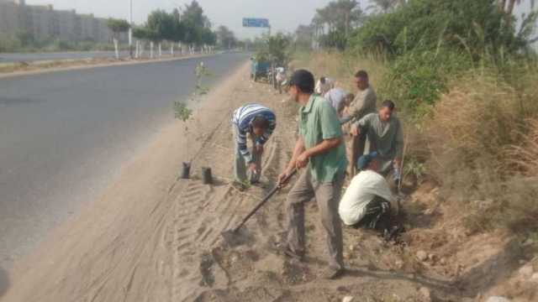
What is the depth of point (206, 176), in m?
6.898
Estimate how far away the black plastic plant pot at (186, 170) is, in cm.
715.2
